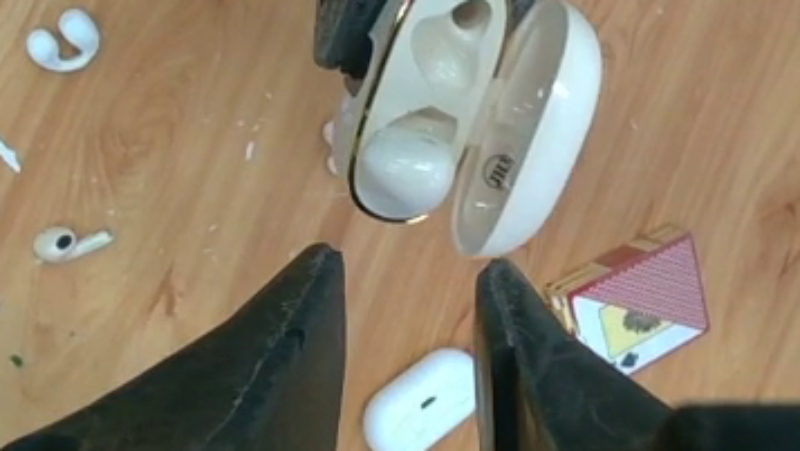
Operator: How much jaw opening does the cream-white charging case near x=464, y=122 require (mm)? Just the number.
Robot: 42
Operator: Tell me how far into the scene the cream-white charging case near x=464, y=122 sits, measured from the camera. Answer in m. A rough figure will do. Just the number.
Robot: 0.19
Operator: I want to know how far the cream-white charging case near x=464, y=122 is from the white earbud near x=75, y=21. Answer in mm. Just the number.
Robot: 259
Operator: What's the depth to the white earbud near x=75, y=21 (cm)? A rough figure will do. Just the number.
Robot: 39
